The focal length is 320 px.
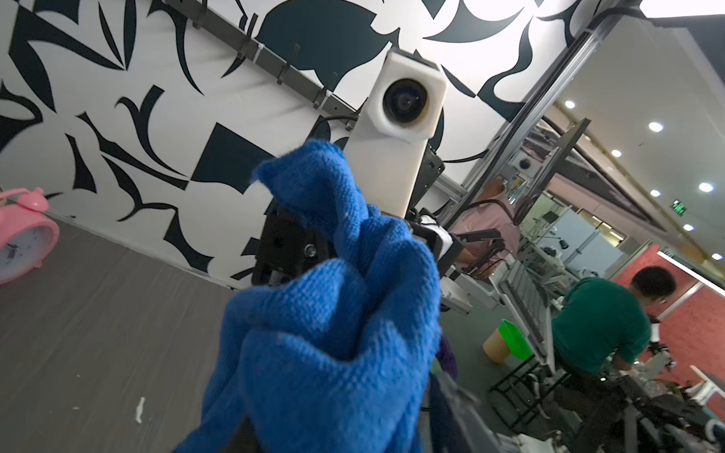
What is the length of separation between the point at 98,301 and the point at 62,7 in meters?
0.464

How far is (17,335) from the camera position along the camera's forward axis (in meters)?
0.422

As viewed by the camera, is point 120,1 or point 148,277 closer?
point 120,1

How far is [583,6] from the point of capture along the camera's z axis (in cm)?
62.9

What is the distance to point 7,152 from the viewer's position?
58.6 cm

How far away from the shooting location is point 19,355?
1.345 ft

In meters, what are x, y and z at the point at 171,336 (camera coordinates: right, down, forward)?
(-0.340, 0.182, 0.559)

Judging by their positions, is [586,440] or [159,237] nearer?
[159,237]

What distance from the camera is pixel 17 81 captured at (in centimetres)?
53.7

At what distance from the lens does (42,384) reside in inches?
15.86

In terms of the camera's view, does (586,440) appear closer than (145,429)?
No

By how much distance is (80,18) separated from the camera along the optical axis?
0.509 metres

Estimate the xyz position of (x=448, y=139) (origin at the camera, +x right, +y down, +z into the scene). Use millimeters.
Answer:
(196, -188, 719)

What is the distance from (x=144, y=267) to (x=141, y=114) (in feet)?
0.933

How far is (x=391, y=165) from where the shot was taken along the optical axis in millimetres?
162

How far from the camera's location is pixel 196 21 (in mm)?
521

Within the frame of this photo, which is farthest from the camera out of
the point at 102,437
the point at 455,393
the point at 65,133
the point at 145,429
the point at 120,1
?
the point at 65,133

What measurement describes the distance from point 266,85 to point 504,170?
55.3 cm

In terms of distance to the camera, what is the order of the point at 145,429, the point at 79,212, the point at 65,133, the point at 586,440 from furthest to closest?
the point at 586,440 > the point at 79,212 > the point at 65,133 > the point at 145,429

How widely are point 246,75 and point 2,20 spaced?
0.389 metres

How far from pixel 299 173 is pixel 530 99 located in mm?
747

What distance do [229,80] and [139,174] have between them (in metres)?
0.274

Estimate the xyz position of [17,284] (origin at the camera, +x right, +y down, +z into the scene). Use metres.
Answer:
(-0.522, 0.082, 0.466)
